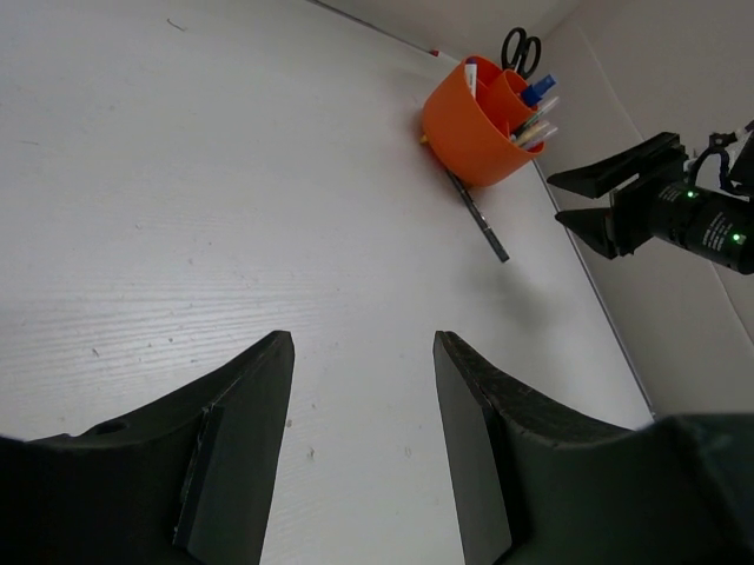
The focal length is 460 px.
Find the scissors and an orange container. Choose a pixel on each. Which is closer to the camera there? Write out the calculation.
Scissors: at (516, 64), depth ≈ 59.6 cm
Orange container: at (473, 144), depth ≈ 53.5 cm
Compare the depths: 53.5 < 59.6
Closer: orange container
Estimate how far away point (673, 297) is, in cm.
69.9
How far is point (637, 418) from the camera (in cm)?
63.2
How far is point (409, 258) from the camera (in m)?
0.476
